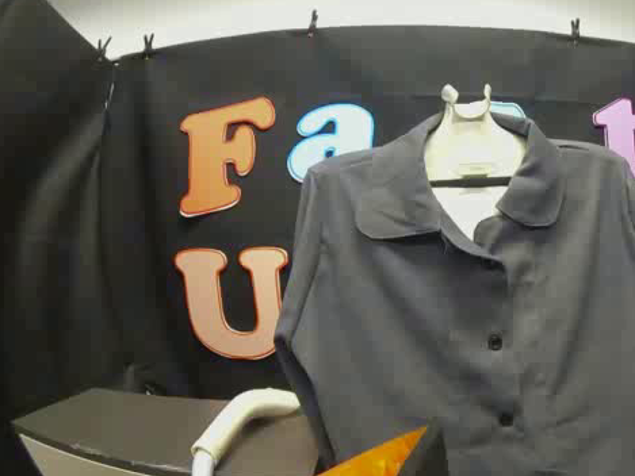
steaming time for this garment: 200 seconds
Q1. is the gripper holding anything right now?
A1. no, it doesn't look like the gripper is holding anything.

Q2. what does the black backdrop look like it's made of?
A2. some kind of fabric

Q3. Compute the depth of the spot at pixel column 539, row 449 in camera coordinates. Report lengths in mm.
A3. 393mm.

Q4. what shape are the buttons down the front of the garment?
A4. they're round.

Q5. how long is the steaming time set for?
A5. 200 seconds

